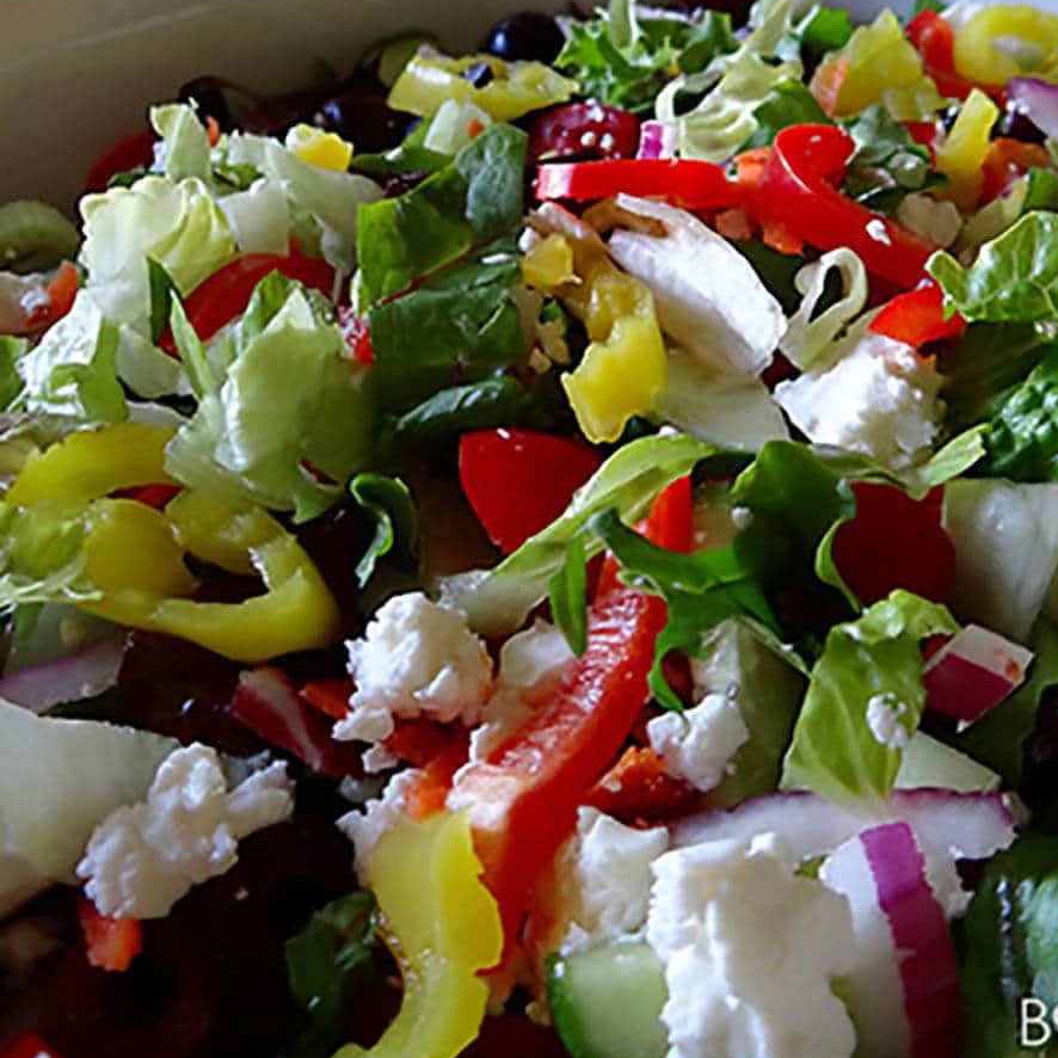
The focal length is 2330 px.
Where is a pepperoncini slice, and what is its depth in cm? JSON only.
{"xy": [431, 989], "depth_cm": 20.5}
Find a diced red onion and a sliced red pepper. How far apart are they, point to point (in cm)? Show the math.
Diced red onion: at (840, 822), depth ≈ 21.3 cm
Sliced red pepper: at (571, 729), depth ≈ 21.8 cm
Gap across the image ≈ 2.6 cm
Depth gap = 21.8 − 21.3 = 0.5 cm
Distance = √(gap across the image² + depth gap²) = √(2.6² + 0.5²) = 2.6 cm
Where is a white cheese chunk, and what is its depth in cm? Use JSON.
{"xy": [752, 980], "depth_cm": 19.5}
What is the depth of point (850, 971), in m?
0.202
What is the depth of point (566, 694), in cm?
22.2
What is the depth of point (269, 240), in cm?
27.3
